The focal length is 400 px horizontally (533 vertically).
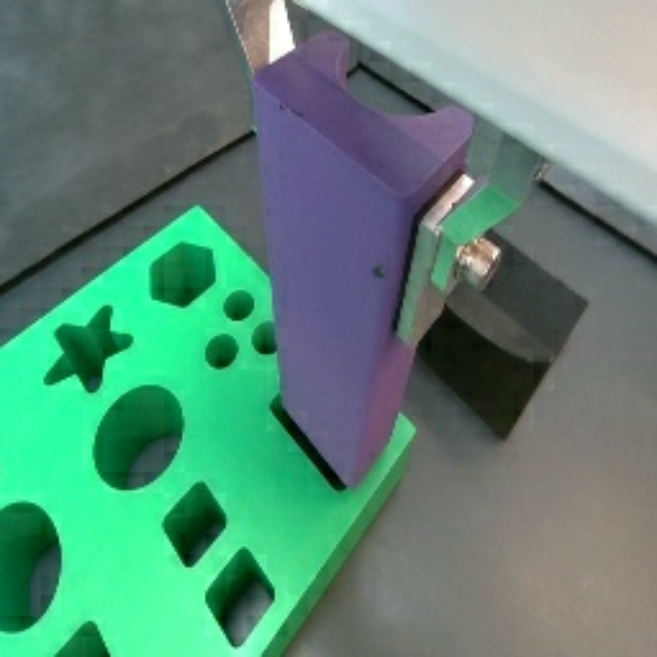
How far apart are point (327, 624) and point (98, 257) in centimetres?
31.6

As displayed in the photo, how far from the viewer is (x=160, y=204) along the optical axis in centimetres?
41.7

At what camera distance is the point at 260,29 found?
0.427 feet

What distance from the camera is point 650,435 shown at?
0.970ft

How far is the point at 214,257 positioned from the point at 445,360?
188 millimetres

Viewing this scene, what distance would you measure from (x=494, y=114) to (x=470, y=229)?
3.7 cm

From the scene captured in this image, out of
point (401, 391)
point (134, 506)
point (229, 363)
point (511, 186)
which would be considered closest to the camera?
point (511, 186)

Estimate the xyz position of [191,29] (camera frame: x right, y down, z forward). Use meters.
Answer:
(-0.142, -0.248, 0.437)

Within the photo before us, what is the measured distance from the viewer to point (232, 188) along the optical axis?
0.431 metres

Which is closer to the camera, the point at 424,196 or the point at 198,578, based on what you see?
the point at 424,196

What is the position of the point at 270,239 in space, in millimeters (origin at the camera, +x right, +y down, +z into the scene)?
(-20, -28, 162)

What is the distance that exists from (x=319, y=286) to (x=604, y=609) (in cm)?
23.9

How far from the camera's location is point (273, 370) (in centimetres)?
26.3

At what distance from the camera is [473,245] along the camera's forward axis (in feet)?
0.358

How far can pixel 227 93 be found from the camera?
46.4 centimetres

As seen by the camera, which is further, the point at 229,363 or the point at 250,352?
the point at 229,363

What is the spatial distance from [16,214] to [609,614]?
19.96 inches

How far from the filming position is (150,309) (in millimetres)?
287

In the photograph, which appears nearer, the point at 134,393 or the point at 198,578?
the point at 198,578

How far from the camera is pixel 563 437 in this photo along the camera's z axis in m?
0.295

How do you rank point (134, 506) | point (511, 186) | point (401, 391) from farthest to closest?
1. point (134, 506)
2. point (401, 391)
3. point (511, 186)

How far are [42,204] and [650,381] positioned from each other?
537mm

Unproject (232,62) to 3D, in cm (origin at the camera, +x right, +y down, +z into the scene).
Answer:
(-10.3, -23.5, 46.6)
